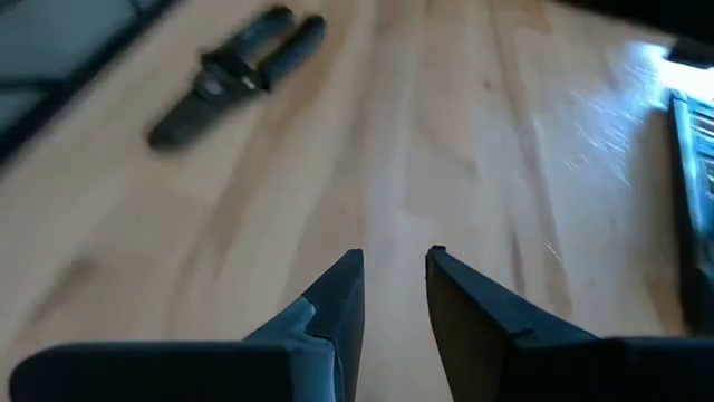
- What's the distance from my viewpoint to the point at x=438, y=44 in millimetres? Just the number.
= 300
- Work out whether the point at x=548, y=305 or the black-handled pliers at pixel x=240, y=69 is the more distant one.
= black-handled pliers at pixel x=240, y=69
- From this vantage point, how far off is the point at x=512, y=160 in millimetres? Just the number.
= 227
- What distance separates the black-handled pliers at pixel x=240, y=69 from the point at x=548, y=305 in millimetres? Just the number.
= 217
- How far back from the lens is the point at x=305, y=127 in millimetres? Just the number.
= 216
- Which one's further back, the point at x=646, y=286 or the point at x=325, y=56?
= point at x=325, y=56
